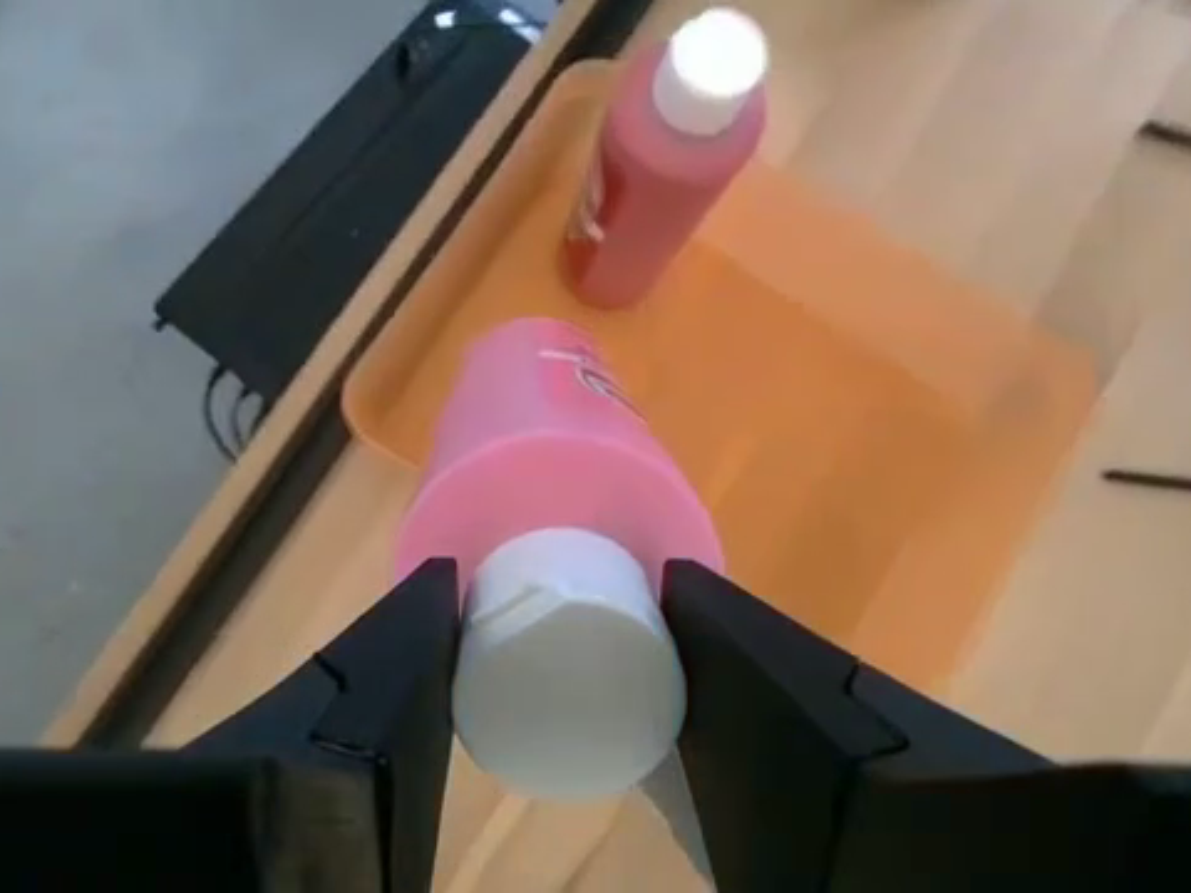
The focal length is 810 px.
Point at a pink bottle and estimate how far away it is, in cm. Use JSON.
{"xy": [686, 115], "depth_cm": 23.8}
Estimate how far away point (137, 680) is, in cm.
34.4
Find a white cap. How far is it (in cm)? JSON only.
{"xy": [569, 673], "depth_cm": 8.9}
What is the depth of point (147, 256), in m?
1.241
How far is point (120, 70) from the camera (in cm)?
127.8
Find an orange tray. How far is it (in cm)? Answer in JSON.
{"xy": [862, 405], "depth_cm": 38.0}
